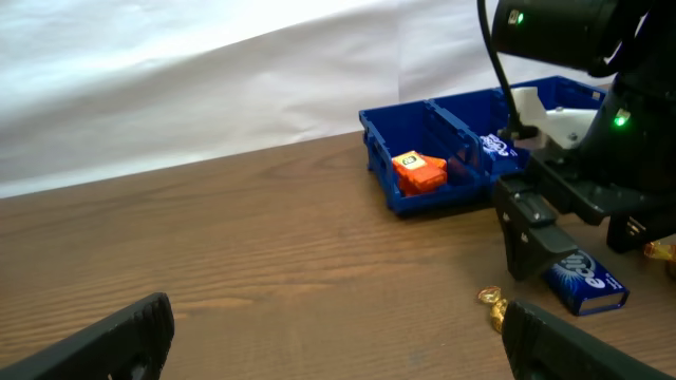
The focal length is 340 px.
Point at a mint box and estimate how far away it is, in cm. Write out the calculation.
Position in the image: (583, 282)
Edge pixels: (566, 308), (603, 268)
Size in pixels = √((603 − 566)² + (308 − 268)²) = 54 px
Physical size ≈ 4.4 cm
Distance from the camera = focal length × physical size / size in pixels = 340 × 4.4 / 54 = 27.7 cm
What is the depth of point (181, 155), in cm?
61.4
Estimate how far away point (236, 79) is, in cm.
55.8
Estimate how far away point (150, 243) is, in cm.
42.6
